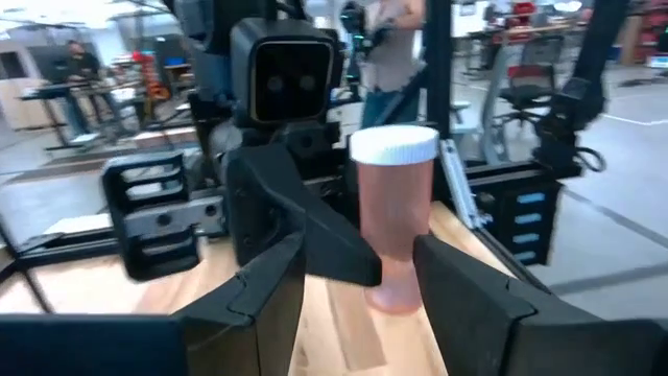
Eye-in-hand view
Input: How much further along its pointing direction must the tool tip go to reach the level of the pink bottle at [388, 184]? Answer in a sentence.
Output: Ignoring sideways offset, the pink bottle at [388, 184] is ahead of the fingertips along the tool axis by 1.1 centimeters.
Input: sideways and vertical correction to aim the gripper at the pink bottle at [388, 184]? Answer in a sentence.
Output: To center the pink bottle at [388, 184] on the tool axis, the gripper moves 0.7 centimeters right and 1.9 centimeters up.
